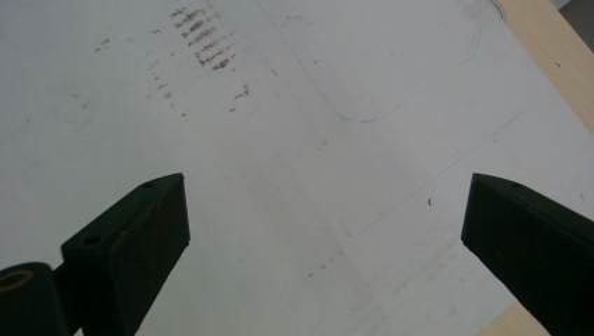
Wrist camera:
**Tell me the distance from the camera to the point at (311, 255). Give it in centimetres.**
25.1

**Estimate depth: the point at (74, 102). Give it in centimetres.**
25.8

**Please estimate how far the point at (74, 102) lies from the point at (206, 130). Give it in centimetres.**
11.4

